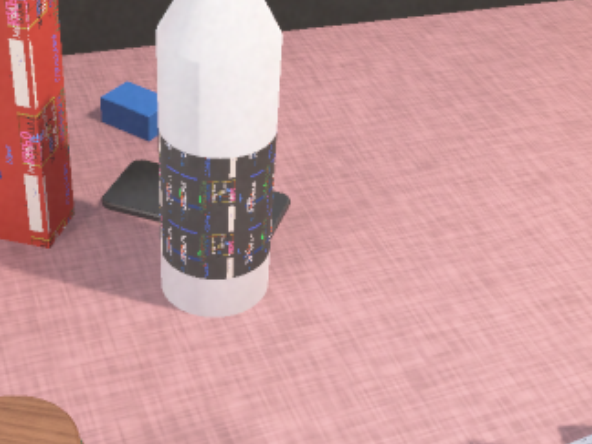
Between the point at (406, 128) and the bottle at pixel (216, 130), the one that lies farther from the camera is the point at (406, 128).
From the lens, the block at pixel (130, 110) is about 41 inches away.
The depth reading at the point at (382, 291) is 35 inches.
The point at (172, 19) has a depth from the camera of 28 inches.
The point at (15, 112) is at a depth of 33 inches.
